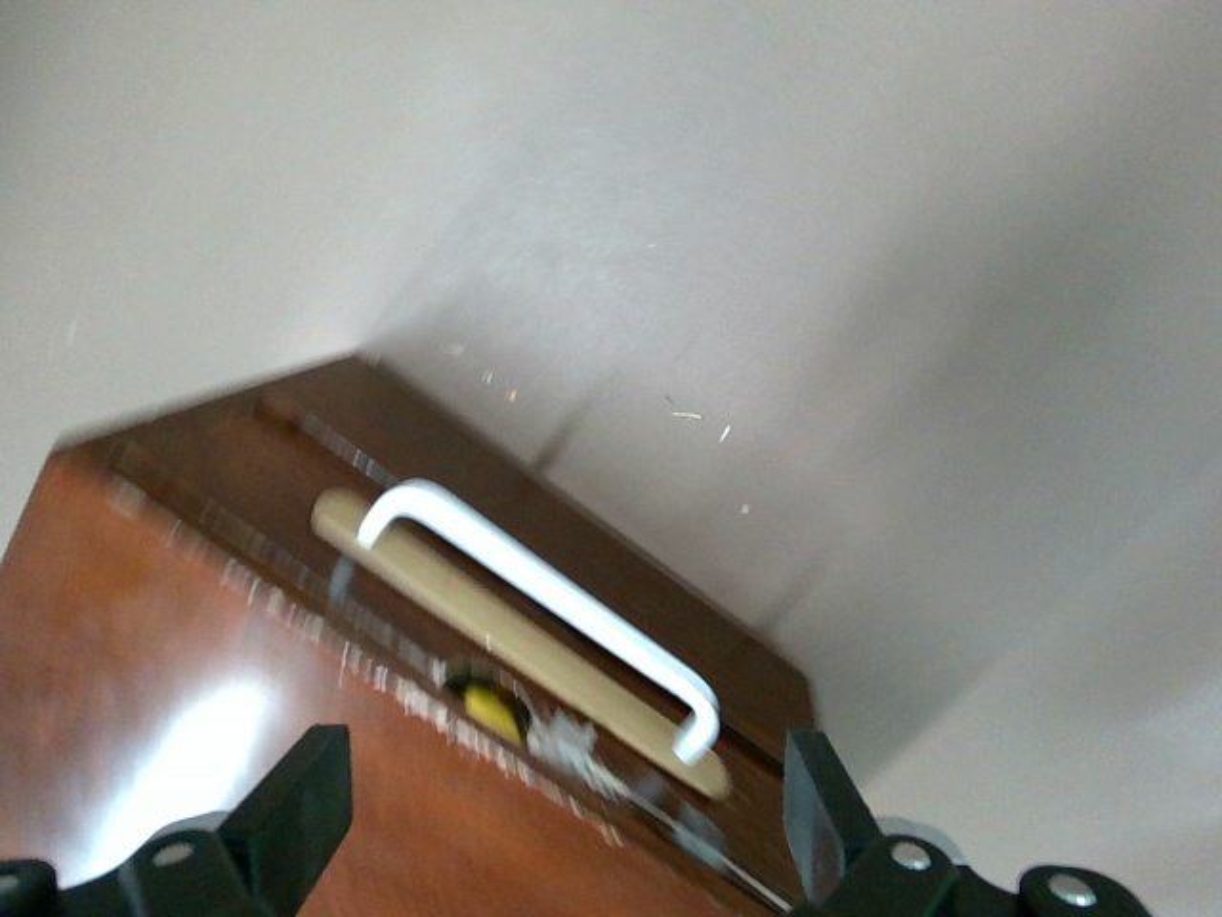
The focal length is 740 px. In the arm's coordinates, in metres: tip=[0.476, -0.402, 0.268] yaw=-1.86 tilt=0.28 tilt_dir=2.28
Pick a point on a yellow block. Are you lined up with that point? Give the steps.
Yellow block: at (491, 709)
Where the gripper would land: (673, 421)
Offset right in the picture ≈ -0.049 m
Offset up in the picture ≈ -0.055 m
Picture right, in the arm's axes = (cos(yaw), sin(yaw)) = (cos(-1.86), sin(-1.86)) = (-0.285, -0.958)
Picture up, in the arm's axes = (-sin(yaw), cos(yaw)) = (0.958, -0.285)
Move = offset right · picture right + offset up · picture up = -0.049 · (-0.285, -0.958) + (-0.055) · (0.958, -0.285) = (-0.039, 0.063) m
Goal = tip + move = (0.476, -0.402) + (-0.039, 0.063) = (0.437, -0.339) m
Distance to move = √((-0.039)² + 0.063²) = 0.074 m
Lined up (within 0.02 m)? 0.074 ≥ 0.02, so no
